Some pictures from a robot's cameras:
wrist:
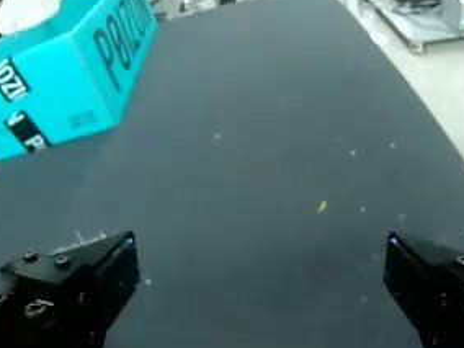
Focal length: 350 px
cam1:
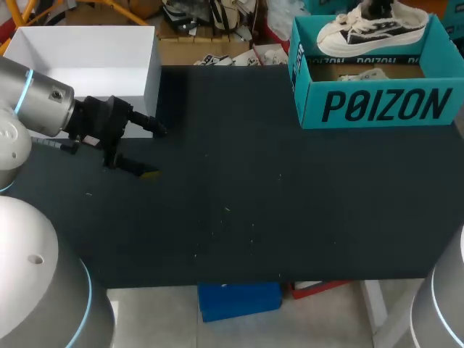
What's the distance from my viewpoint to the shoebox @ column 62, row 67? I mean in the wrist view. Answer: Around 40.8 centimeters
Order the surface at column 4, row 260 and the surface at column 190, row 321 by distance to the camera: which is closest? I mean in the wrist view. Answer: The surface at column 190, row 321
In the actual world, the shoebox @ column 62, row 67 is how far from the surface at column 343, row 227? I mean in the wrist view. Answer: Around 39.1 centimeters
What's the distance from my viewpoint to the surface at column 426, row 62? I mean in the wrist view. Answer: Around 154.6 centimeters
